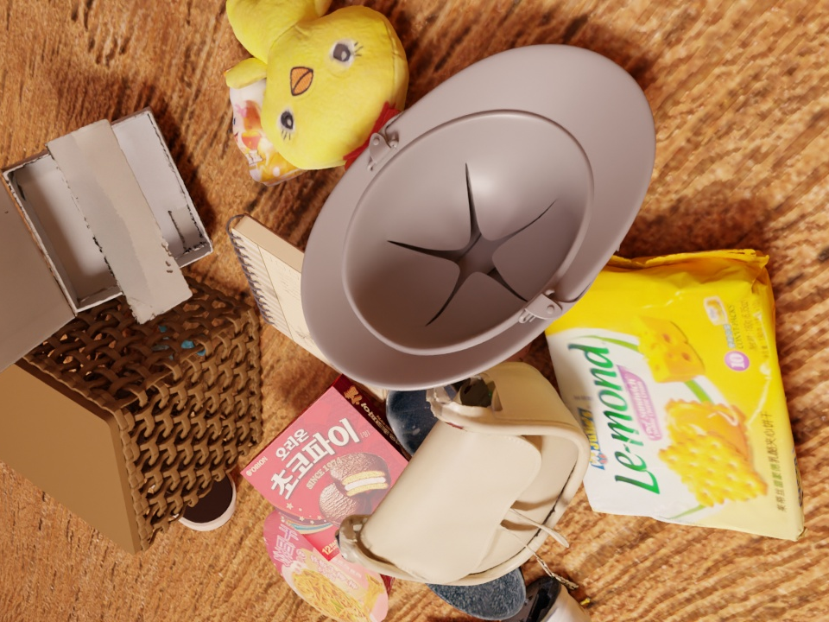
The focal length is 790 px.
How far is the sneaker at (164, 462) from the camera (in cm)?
111.0
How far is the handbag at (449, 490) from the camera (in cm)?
62.6
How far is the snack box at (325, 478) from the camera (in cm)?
82.2
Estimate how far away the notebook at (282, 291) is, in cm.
74.3
